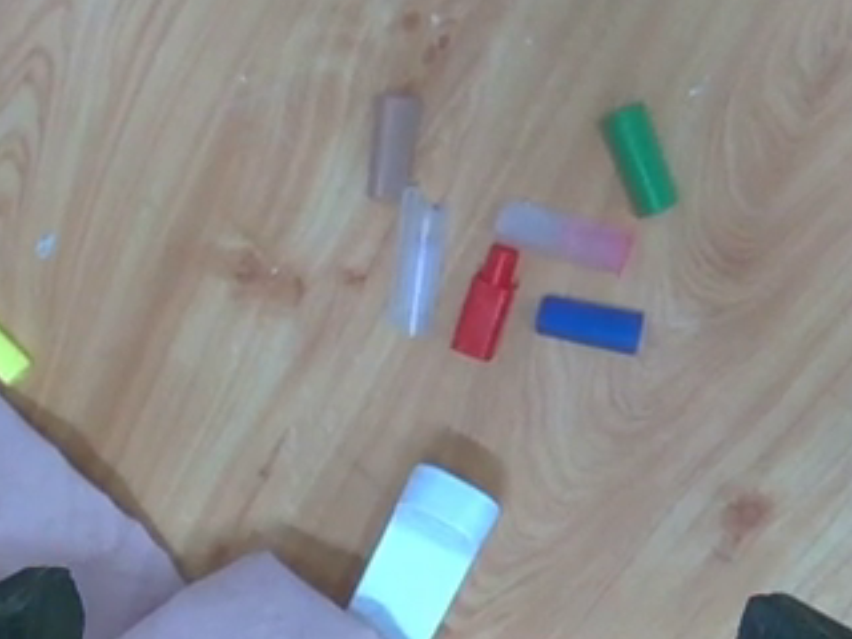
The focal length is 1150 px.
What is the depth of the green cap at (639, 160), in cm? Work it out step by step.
Actual size: about 3.2 cm
Edges: (621, 106), (659, 215)
Size in pixels = sqrt((659 - 621)^2 + (215 - 106)^2) = 115 px
Depth = focal length * actual size / size in pixels = 1150 * 3.2 / 115 = 32.0 cm
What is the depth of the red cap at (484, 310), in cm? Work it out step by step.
Actual size: about 3.5 cm
Edges: (469, 358), (506, 246)
Size in pixels = sqrt((506 - 469)^2 + (358 - 246)^2) = 118 px
Depth = focal length * actual size / size in pixels = 1150 * 3.5 / 118 = 34.1 cm
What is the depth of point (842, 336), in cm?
32.7
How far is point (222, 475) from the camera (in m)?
0.400
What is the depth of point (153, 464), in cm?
40.6
